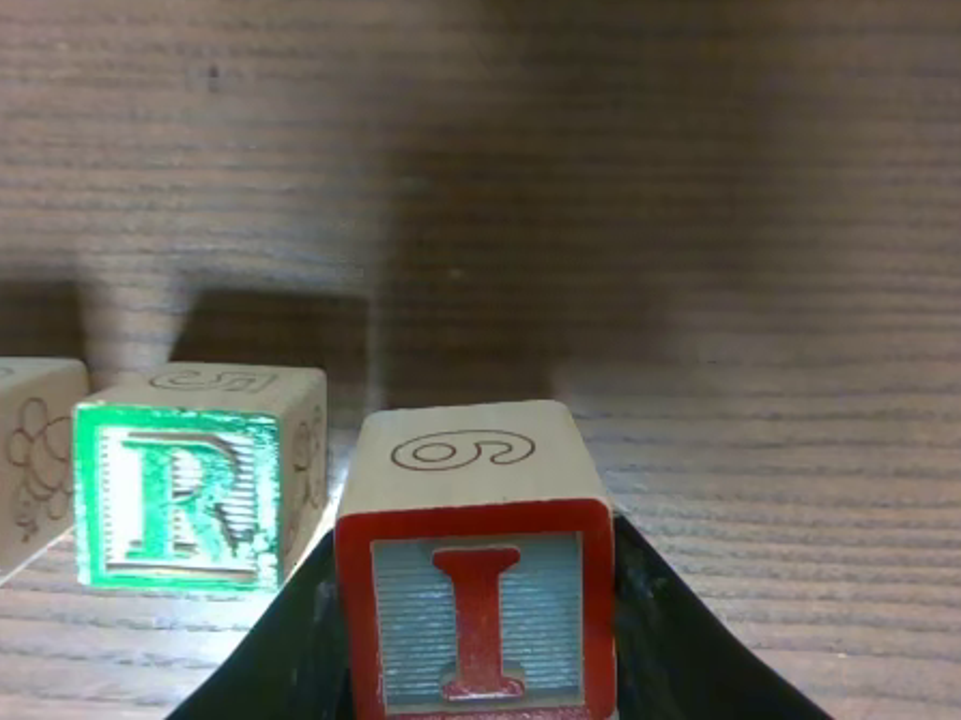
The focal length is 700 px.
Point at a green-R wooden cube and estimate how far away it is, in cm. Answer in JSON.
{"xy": [198, 437], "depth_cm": 9.7}
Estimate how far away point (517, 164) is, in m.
0.121
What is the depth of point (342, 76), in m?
0.119
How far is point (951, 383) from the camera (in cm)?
12.5
